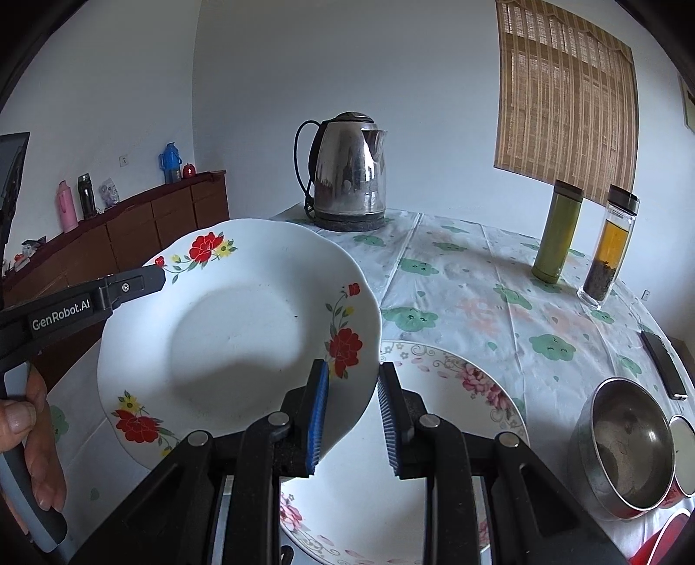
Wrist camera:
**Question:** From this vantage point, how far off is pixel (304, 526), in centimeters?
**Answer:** Pixel (304, 526) sits about 10.5 cm away.

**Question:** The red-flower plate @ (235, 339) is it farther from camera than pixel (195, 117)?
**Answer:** no

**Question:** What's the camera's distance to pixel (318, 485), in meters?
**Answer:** The camera is 0.139 m from pixel (318, 485).

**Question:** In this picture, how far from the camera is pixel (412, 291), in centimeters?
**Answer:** Maybe 34.4 cm.

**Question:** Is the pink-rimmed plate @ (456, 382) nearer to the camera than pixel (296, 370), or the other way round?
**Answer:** Pixel (296, 370) is nearer.

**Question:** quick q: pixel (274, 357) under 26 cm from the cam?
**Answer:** yes

